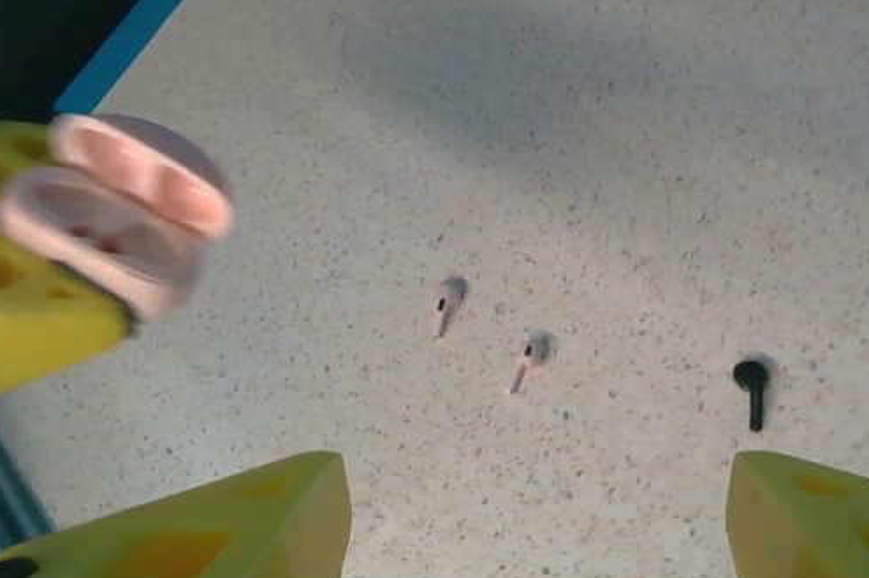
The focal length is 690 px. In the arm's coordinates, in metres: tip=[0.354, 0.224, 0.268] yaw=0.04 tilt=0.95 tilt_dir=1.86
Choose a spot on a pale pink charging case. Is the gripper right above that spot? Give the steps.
Pale pink charging case: at (127, 215)
Going straight down, the gripper lands at: (720, 534)
Gap right in the picture ≈ -0.118 m
Gap up in the picture ≈ 0.072 m
Picture right, in the arm's axes = (cos(yaw), sin(yaw)) = (cos(0.04), sin(0.04)) = (0.999, 0.040)
Picture up, in the arm's axes = (-sin(yaw), cos(yaw)) = (-0.040, 0.999)
Move = gap right · picture right + gap up · picture up = -0.118 · (0.999, 0.040) + 0.072 · (-0.040, 0.999) = (-0.121, 0.067) m
Target = tip + move = (0.354, 0.224) + (-0.121, 0.067) = (0.233, 0.291) m
Distance to move = √((-0.121)² + 0.067²) = 0.138 m
Lined up (within 0.02 m)? 0.138 ≥ 0.02, so no
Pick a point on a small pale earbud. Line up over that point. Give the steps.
Small pale earbud: at (451, 292)
Going straight down, the gripper lands at: (720, 534)
Gap right in the picture ≈ -0.136 m
Gap up in the picture ≈ 0.132 m
Picture right, in the arm's axes = (cos(yaw), sin(yaw)) = (cos(0.04), sin(0.04)) = (0.999, 0.040)
Picture up, in the arm's axes = (-sin(yaw), cos(yaw)) = (-0.040, 0.999)
Move = gap right · picture right + gap up · picture up = -0.136 · (0.999, 0.040) + 0.132 · (-0.040, 0.999) = (-0.141, 0.126) m
Target = tip + move = (0.354, 0.224) + (-0.141, 0.126) = (0.213, 0.350) m
Distance to move = √((-0.141)² + 0.126²) = 0.189 m
Lined up already (within 0.02 m)? 0.189 ≥ 0.02, so no
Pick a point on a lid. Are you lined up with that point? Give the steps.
Lid: at (131, 153)
Going straight down, the gripper lands at: (720, 534)
Gap right in the picture ≈ -0.117 m
Gap up in the picture ≈ 0.087 m
Picture right, in the arm's axes = (cos(yaw), sin(yaw)) = (cos(0.04), sin(0.04)) = (0.999, 0.040)
Picture up, in the arm's axes = (-sin(yaw), cos(yaw)) = (-0.040, 0.999)
Move = gap right · picture right + gap up · picture up = -0.117 · (0.999, 0.040) + 0.087 · (-0.040, 0.999) = (-0.120, 0.082) m
Target = tip + move = (0.354, 0.224) + (-0.120, 0.082) = (0.234, 0.306) m
Distance to move = √((-0.120)² + 0.082²) = 0.145 m
Lined up (within 0.02 m)? 0.145 ≥ 0.02, so no
